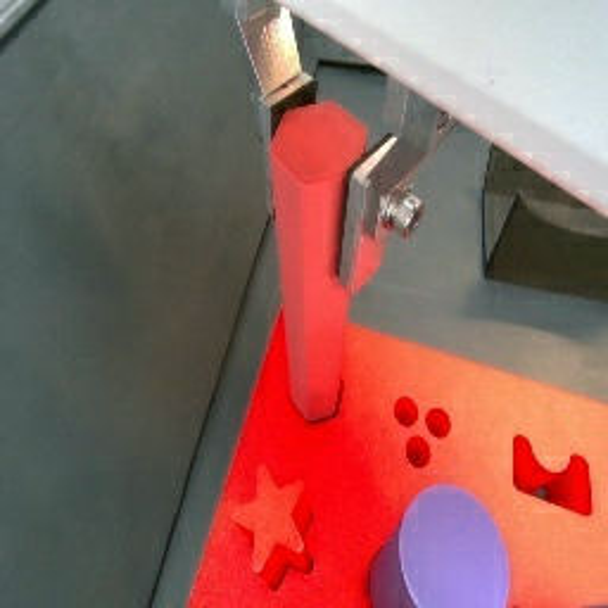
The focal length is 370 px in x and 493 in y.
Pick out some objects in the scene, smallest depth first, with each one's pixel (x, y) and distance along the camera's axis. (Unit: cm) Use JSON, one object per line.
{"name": "purple cylinder", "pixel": [447, 549], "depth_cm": 11.4}
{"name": "red star block", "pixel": [276, 521], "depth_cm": 16.7}
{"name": "red shape sorter board", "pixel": [412, 419], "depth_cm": 24.4}

